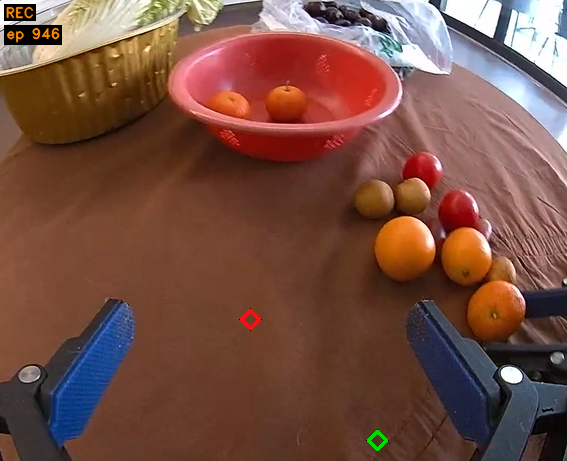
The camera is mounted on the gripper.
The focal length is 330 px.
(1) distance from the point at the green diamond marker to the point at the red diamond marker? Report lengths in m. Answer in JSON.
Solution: {"value_m": 0.097}
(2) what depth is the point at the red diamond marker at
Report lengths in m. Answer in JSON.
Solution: {"value_m": 0.179}
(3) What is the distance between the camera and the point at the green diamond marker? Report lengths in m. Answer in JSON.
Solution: {"value_m": 0.138}
